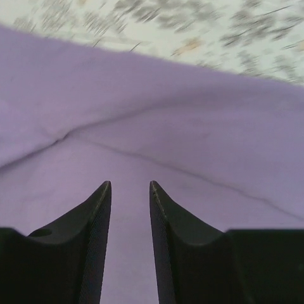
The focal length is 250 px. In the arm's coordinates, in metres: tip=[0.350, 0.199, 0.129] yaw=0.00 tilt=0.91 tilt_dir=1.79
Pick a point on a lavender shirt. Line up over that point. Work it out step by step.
Lavender shirt: pixel (182, 139)
Going straight down, the gripper lands at: (159, 173)
Error right in the picture ≈ 0.024 m
Error up in the picture ≈ 0.035 m
Picture right, in the arm's axes = (cos(yaw), sin(yaw)) = (cos(0.00), sin(0.00)) = (1.000, 0.000)
Picture up, in the arm's axes = (-sin(yaw), cos(yaw)) = (0.000, 1.000)
Move = error right * picture right + error up * picture up = 0.024 * (1.000, 0.000) + 0.035 * (0.000, 1.000) = (0.024, 0.035) m
Goal = tip + move = (0.350, 0.199) + (0.024, 0.035) = (0.374, 0.234) m
Distance to move = sqrt(0.024^2 + 0.035^2) = 0.042 m
Lined up to begin with (within 0.02 m)? 0.042 >= 0.02, so no
